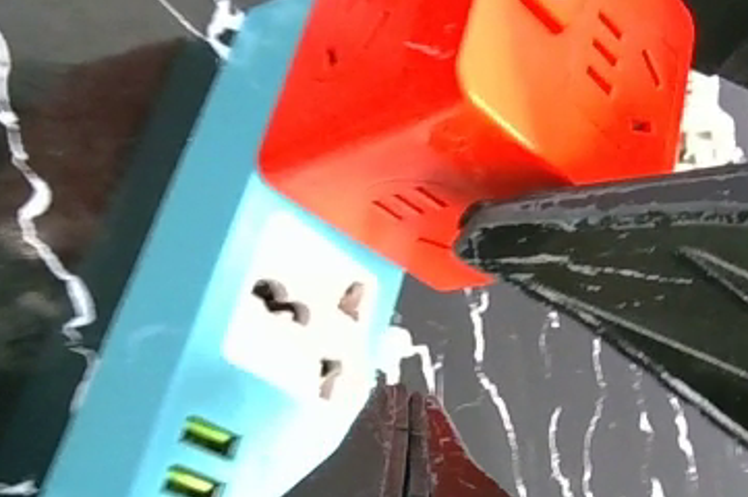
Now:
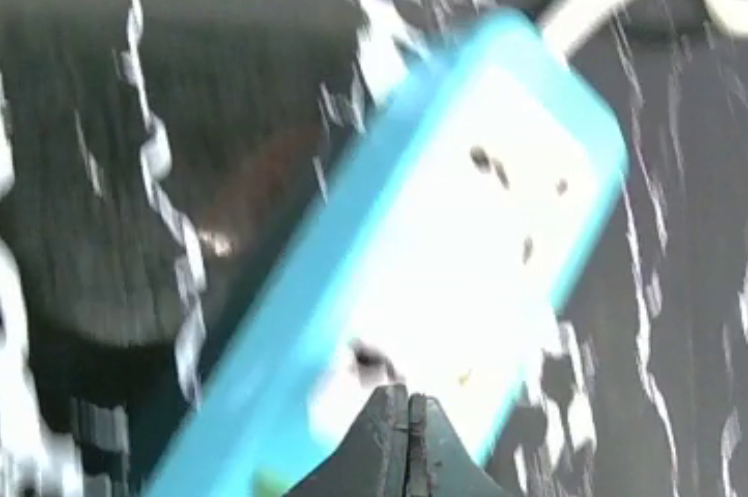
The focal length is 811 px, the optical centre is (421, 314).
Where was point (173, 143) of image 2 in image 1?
[49, 182]
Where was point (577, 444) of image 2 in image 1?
hidden
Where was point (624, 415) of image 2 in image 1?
[467, 406]
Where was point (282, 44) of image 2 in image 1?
[144, 85]
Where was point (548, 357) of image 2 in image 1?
[404, 368]
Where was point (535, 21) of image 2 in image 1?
hidden
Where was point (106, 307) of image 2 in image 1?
out of view
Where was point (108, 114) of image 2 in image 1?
out of view
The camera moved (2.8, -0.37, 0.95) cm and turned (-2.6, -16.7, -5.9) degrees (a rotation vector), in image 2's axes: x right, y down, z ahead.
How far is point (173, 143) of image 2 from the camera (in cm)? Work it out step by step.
Same point in image 1: (49, 182)
Lens distortion: small
Corrected for the turn = (49, 182) rotated by (2.6, 16.7, 5.9) degrees = (321, 133)
Parallax in x = 321 - 173 = 148 px
Pixels from centre = 321 - 421 = -100 px
Depth = (focal length * move right - pixels from centre * move ahead) / parallax = (811 * 2.8 - (-100) * 0.95) / 148 = (2270.8 - (-95)) / 148 = 2365.8 / 148 = 16.0 cm
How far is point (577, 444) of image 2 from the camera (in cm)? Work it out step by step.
Same point in image 1: hidden, so can't triangulate
Depth ~ 22.8 cm
